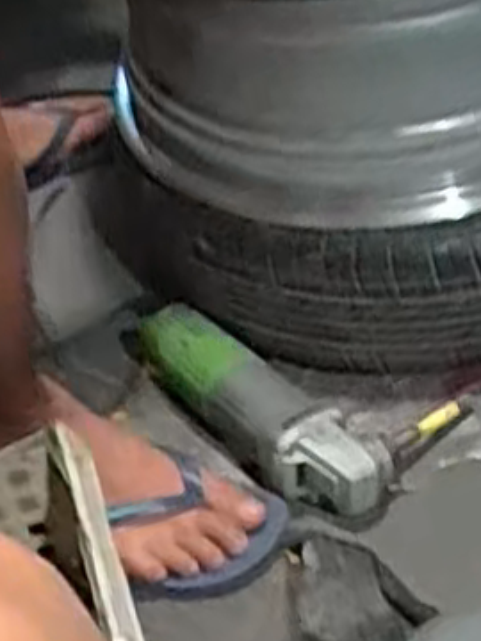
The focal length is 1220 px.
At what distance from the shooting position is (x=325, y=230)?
3.082ft

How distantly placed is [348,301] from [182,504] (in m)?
0.209

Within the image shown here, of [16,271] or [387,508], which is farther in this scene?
[387,508]

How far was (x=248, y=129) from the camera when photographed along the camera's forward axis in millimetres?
894

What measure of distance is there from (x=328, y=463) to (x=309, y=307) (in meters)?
0.156

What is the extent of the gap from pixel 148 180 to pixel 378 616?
1.400ft

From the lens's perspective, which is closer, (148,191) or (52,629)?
(52,629)

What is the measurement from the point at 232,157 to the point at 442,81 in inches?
7.02

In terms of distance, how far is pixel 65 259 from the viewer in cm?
123.7

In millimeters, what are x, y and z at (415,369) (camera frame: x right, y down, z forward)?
(144, 40, 989)

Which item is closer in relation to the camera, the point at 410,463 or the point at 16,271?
the point at 16,271

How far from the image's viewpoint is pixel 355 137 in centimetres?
87.1

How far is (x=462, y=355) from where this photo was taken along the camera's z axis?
976mm

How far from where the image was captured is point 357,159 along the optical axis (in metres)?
0.887

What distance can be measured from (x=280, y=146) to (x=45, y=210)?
45.4 cm

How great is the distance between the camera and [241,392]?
949mm

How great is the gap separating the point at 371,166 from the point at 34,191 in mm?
547

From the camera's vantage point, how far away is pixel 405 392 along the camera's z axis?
3.224ft

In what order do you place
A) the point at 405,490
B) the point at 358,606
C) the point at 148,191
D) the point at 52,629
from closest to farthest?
1. the point at 52,629
2. the point at 358,606
3. the point at 405,490
4. the point at 148,191

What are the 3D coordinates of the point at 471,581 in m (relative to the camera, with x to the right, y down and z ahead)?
(0.157, 0.178, 0.815)

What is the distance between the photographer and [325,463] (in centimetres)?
88.2

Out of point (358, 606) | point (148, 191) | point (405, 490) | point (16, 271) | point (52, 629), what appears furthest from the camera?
point (148, 191)

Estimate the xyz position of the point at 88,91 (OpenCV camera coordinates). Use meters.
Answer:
(-0.172, -0.260, 1.415)
